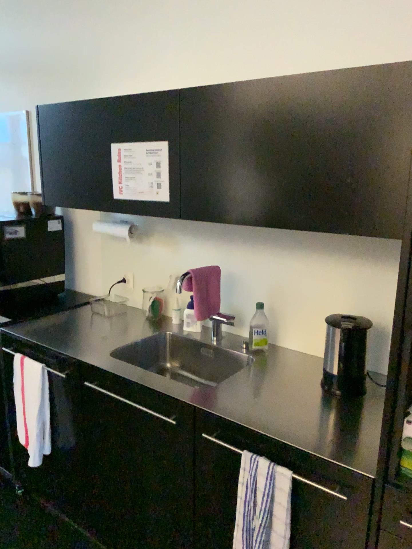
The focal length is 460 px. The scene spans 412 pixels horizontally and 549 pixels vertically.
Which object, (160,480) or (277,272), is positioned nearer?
(160,480)

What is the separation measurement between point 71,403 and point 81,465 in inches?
10.6

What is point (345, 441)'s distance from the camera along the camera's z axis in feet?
4.11

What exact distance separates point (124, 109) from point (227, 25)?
0.53 metres

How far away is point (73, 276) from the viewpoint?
2.65m

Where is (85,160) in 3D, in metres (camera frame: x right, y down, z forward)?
(-0.50, -0.45, 1.92)

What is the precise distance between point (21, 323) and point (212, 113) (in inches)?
52.2

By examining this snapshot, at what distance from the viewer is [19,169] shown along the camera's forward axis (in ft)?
9.13

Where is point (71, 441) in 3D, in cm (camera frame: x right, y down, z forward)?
(-55, 70, 186)

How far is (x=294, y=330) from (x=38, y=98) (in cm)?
194

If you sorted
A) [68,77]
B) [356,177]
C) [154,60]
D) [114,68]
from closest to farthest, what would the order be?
[356,177] < [154,60] < [114,68] < [68,77]

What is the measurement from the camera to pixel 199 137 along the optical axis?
1554 millimetres

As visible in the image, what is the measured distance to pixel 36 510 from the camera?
85.0 inches

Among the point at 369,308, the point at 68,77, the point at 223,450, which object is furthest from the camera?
the point at 68,77

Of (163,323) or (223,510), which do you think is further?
(163,323)

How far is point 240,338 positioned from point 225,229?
1.57ft

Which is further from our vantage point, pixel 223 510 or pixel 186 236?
pixel 186 236

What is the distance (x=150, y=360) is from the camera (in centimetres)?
201

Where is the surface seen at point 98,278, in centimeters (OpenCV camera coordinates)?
(-59, 6, 254)

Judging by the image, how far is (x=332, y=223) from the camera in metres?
1.32

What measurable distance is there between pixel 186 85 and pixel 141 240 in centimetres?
76

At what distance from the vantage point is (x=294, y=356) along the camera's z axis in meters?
1.87

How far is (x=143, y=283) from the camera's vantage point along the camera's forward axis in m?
2.33
